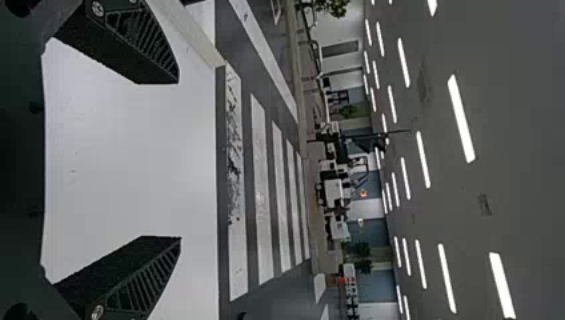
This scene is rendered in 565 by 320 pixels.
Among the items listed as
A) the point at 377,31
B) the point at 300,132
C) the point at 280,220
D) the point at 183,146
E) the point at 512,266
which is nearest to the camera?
the point at 183,146

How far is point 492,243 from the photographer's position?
3563 mm

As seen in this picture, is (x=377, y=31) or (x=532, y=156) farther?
(x=377, y=31)

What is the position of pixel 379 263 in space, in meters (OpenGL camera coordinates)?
(4.483, -5.098, -14.053)

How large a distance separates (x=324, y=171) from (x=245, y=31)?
621.1cm

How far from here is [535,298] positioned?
2.823m

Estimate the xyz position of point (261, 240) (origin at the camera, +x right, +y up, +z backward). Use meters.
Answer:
(-0.289, -0.940, -3.321)

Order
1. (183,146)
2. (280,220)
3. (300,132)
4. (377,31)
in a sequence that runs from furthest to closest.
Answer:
(377,31) > (300,132) > (280,220) > (183,146)

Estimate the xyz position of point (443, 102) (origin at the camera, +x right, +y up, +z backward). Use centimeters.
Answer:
(255.2, 92.9, -471.0)

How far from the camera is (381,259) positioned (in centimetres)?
1404.6

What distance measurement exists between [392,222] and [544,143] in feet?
34.806

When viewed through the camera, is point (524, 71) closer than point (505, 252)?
Yes

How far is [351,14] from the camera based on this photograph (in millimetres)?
11693

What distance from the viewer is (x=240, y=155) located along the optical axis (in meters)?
3.002

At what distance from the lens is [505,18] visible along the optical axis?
108.31 inches

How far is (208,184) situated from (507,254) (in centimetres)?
384.1

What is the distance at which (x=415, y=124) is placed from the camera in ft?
21.917

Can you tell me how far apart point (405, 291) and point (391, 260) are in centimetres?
328.7

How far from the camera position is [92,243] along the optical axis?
14.47 inches

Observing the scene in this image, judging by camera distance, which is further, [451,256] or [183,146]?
[451,256]

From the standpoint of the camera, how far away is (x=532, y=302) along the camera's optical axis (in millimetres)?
2882

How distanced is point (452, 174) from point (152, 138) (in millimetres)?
5097

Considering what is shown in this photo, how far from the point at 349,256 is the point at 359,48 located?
10.162m
